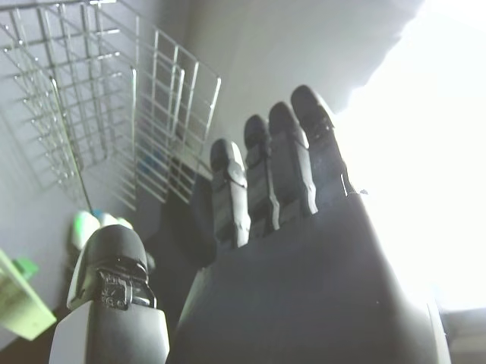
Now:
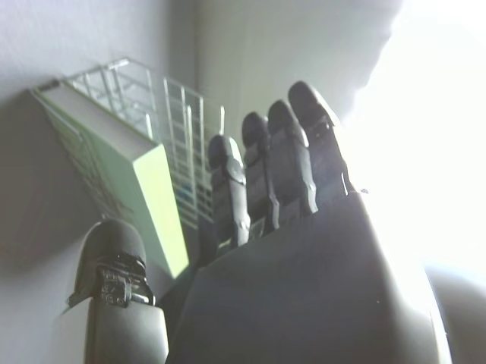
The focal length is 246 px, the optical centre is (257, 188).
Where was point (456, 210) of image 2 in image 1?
[416, 219]
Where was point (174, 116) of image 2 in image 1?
[159, 75]
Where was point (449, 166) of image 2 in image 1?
[421, 178]
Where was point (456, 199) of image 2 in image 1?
[419, 210]
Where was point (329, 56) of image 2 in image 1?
[335, 46]
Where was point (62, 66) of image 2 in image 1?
out of view
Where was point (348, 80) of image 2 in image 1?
[349, 75]
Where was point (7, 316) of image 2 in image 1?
out of view
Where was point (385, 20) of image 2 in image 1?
[399, 22]
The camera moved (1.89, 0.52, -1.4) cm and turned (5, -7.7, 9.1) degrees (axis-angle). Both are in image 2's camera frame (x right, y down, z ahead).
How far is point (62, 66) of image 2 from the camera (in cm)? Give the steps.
Same point in image 1: out of view, so can't triangulate
Depth by eye ≈ 24.6 cm
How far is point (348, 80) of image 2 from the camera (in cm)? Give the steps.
Same point in image 1: (349, 75)
Lens distortion: small
Corrected for the turn = (349, 75) rotated by (-5, 7.7, -9.1) degrees = (366, 79)
Disparity in x = 366 - 348 = 18 px
Pixels from centre = 366 - 257 = 109 px
Depth = (focal length × move right - pixels from centre × move ahead) / disparity = (246 × 1.89 - 109 × (-1.4)) / 18 = (464.94 - (-152.6)) / 18 = 617.54 / 18 = 34.3 cm
